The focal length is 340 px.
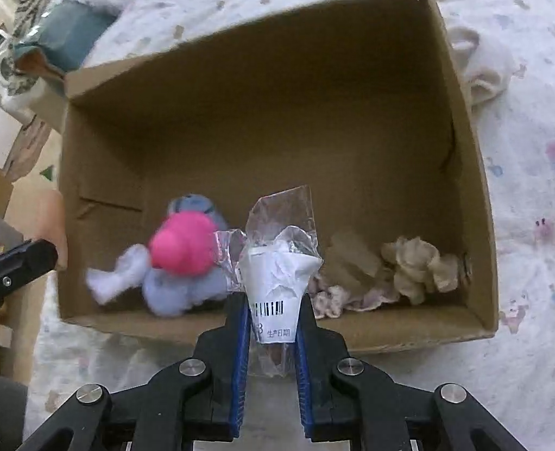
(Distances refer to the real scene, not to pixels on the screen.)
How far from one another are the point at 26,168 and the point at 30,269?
2.261 metres

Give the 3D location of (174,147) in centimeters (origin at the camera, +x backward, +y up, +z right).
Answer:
(-30.4, 7.4, -9.8)

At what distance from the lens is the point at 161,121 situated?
0.947ft

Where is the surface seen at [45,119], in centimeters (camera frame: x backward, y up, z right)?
(-79.8, 31.9, -70.0)

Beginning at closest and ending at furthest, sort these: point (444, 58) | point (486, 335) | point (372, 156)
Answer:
point (486, 335) < point (444, 58) < point (372, 156)

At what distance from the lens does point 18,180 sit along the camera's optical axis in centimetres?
173.1

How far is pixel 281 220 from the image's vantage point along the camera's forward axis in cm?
12.7

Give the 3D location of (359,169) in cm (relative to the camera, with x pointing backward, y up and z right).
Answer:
(-24.3, 4.1, 6.1)

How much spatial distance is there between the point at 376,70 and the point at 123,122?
0.225m

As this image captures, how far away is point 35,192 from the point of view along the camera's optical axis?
4.992 ft

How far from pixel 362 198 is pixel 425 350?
4.60 inches

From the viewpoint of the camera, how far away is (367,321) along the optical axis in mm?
181

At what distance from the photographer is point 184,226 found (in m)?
0.215

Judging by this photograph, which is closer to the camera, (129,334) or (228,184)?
(129,334)

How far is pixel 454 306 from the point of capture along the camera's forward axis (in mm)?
182

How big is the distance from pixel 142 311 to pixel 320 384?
21.9 centimetres

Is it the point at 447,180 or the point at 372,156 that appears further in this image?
the point at 372,156

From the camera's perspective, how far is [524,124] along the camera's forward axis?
0.730ft

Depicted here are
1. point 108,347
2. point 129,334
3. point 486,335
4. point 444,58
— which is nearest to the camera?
point 486,335

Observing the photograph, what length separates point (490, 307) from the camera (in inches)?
4.92

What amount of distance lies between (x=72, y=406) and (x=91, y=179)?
0.774ft

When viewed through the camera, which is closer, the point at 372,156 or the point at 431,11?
the point at 431,11

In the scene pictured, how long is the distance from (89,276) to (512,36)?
48.1 cm
